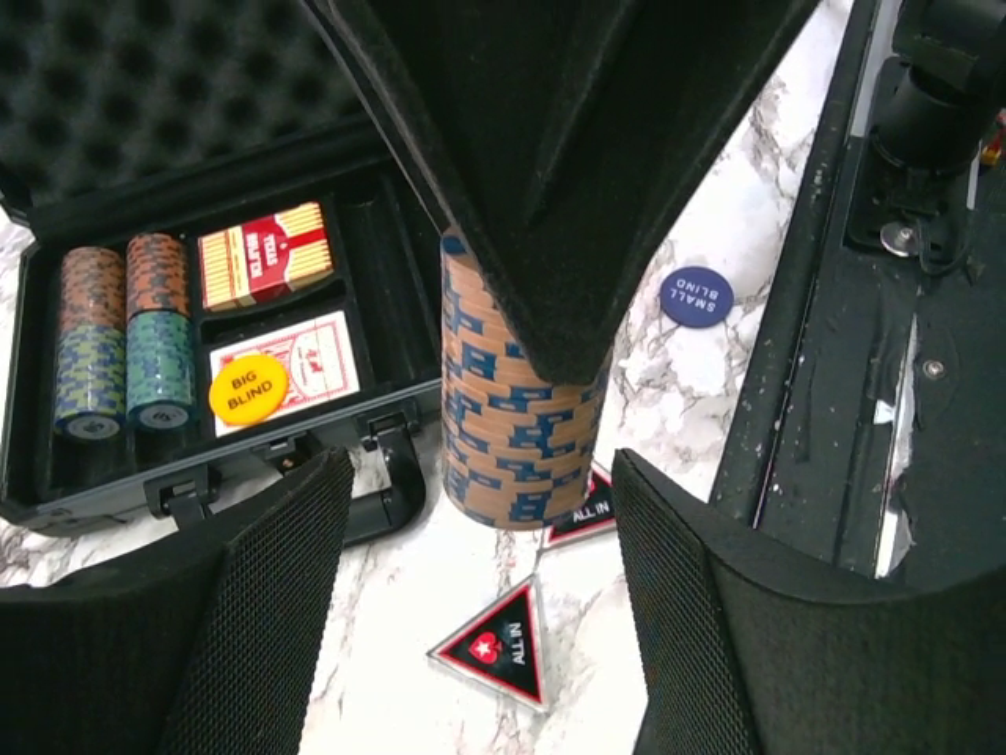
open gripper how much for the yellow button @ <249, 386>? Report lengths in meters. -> ~0.049 m
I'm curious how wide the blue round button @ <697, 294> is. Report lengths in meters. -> ~0.047 m
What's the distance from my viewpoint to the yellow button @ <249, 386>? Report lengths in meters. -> ~0.378 m
